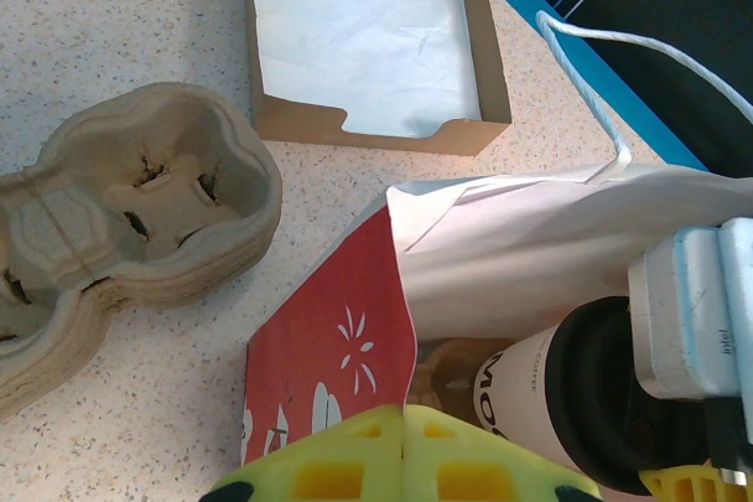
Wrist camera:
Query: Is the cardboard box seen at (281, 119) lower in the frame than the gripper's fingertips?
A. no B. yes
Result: A.
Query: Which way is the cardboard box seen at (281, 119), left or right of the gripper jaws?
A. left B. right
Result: A.
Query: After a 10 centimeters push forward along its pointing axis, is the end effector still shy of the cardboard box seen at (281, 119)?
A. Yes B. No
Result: A.
